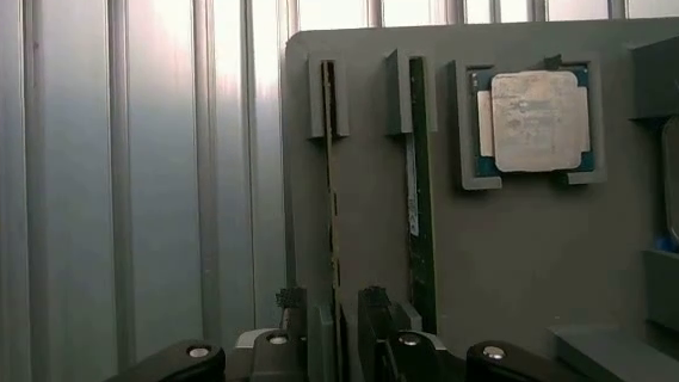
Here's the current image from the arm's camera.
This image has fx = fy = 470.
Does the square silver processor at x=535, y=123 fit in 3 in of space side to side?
yes
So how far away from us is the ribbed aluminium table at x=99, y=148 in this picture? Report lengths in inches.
about 8.6 in
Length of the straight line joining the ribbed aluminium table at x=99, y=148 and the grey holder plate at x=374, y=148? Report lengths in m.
about 0.127 m
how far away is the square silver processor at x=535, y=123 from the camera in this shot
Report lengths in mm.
about 202 mm
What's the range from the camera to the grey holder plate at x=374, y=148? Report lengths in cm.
about 21.4 cm
